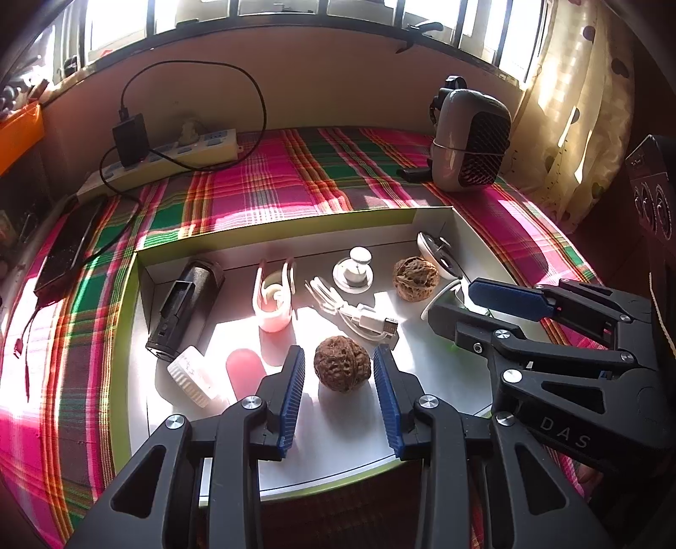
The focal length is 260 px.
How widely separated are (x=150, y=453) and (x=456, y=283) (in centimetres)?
16.5

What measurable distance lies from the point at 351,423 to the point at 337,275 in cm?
8.8

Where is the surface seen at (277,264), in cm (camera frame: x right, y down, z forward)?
(-4.0, -1.5, 16.6)

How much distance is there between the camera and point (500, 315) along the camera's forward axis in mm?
165

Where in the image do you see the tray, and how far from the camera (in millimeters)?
[296, 230], 167 millimeters

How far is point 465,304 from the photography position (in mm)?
176

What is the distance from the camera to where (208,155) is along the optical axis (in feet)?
0.89

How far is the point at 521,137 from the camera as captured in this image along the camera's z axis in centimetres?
48.7

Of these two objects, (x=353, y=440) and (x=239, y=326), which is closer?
(x=353, y=440)

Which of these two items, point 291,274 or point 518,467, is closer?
point 518,467

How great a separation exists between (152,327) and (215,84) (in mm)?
382

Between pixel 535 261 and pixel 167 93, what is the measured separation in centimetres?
56.3

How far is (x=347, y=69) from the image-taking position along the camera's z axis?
0.33 meters

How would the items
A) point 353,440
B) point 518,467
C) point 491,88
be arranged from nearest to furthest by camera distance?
point 518,467
point 353,440
point 491,88

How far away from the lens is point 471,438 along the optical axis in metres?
0.06

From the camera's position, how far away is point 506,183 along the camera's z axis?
364 mm

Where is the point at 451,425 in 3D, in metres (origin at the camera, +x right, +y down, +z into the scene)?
(0.034, 0.042, 0.065)

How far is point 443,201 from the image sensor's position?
271mm
